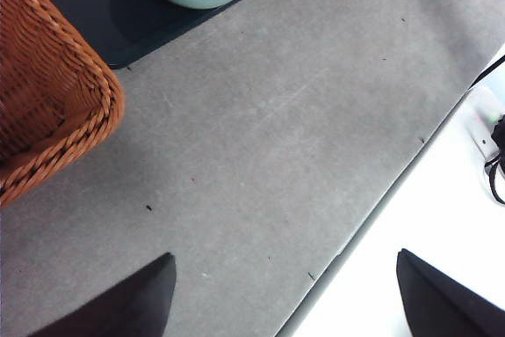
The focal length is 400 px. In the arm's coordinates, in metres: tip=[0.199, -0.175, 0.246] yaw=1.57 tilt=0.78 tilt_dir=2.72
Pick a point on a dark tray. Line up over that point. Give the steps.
Dark tray: pixel (124, 19)
Going straight down, the gripper lands at: (183, 291)
Gap right in the picture: about -0.073 m
Gap up in the picture: about 0.226 m
Picture right, in the arm's axes = (cos(yaw), sin(yaw)) = (cos(1.57), sin(1.57)) = (0.001, 1.000)
Picture up, in the arm's axes = (-sin(yaw), cos(yaw)) = (-1.000, 0.001)
Move = gap right * picture right + gap up * picture up = -0.073 * (0.001, 1.000) + 0.226 * (-1.000, 0.001) = (-0.226, -0.073) m
New position = tip + move = (0.199, -0.175) + (-0.226, -0.073) = (-0.027, -0.248) m
Distance to move = sqrt((-0.226)^2 + (-0.073)^2) = 0.237 m
Lined up before moving (within 0.02 m)? 0.237 >= 0.02, so no
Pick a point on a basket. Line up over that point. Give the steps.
Basket: pixel (61, 95)
Going straight down, the gripper lands at: (183, 291)
Gap right in the picture: about -0.105 m
Gap up in the picture: about 0.136 m
Picture right, in the arm's axes = (cos(yaw), sin(yaw)) = (cos(1.57), sin(1.57)) = (0.001, 1.000)
Picture up, in the arm's axes = (-sin(yaw), cos(yaw)) = (-1.000, 0.001)
Move = gap right * picture right + gap up * picture up = -0.105 * (0.001, 1.000) + 0.136 * (-1.000, 0.001) = (-0.136, -0.105) m
New position = tip + move = (0.199, -0.175) + (-0.136, -0.105) = (0.063, -0.280) m
Distance to move = sqrt((-0.136)^2 + (-0.105)^2) = 0.172 m
Lined up before moving (within 0.02 m)? 0.172 >= 0.02, so no
